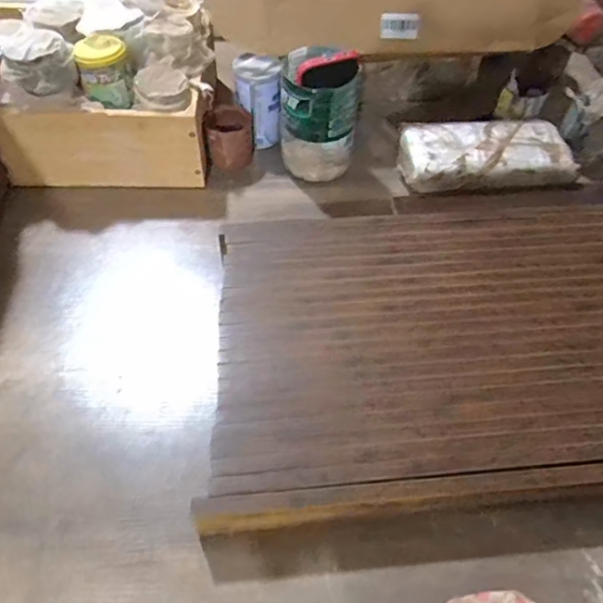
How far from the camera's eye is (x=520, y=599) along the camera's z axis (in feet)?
1.44

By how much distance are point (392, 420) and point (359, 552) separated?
0.412ft

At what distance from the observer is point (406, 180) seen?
0.79 metres

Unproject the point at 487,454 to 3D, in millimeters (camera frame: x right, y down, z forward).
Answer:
(169, 138, 505)

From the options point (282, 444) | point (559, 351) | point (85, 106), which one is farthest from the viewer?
point (85, 106)

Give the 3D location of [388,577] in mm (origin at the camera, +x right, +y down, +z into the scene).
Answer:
(78, 247, 503)

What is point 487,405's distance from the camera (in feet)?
1.77

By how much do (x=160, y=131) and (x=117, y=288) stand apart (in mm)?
211

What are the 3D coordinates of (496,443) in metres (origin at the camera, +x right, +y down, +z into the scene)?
(0.181, 0.130, 0.513)

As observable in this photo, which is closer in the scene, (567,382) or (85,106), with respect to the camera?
(567,382)

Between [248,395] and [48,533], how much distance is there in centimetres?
22.0

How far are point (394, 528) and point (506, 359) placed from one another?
7.93 inches

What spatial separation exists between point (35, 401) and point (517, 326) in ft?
1.70

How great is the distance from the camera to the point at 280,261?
0.64 m

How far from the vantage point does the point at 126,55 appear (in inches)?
27.12

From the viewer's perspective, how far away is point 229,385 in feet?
1.77

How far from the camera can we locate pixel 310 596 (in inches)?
19.49

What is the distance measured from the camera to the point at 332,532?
52.8 centimetres

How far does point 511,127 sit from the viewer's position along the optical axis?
31.64 inches

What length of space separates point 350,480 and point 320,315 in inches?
6.90

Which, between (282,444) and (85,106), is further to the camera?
(85,106)

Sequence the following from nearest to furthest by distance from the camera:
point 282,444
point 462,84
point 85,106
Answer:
point 282,444, point 85,106, point 462,84

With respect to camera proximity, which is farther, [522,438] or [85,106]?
[85,106]
